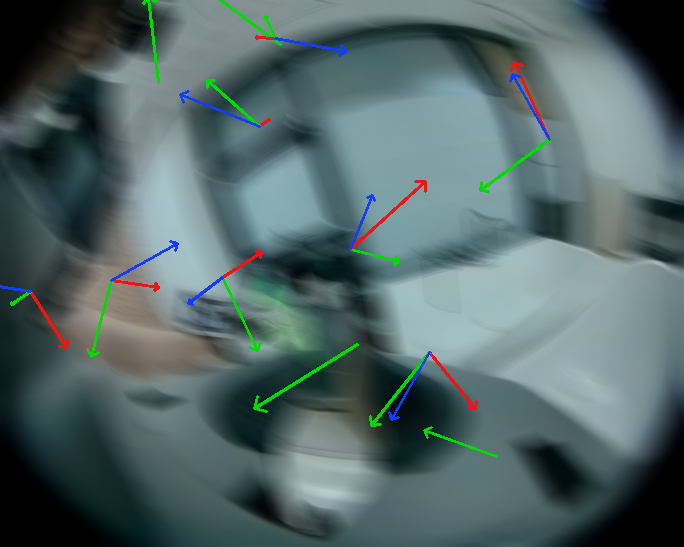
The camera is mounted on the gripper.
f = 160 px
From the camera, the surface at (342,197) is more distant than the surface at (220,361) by 0.75 m.
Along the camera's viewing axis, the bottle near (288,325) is 0.34 m out.
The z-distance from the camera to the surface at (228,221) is 1.13 m.
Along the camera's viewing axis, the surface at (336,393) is 0.28 m out.
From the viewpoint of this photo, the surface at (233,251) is 1.18 m away.
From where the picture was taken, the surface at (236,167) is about 0.98 m away.
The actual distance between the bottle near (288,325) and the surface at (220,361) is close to 0.16 m.
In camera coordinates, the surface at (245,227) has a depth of 1.20 m.
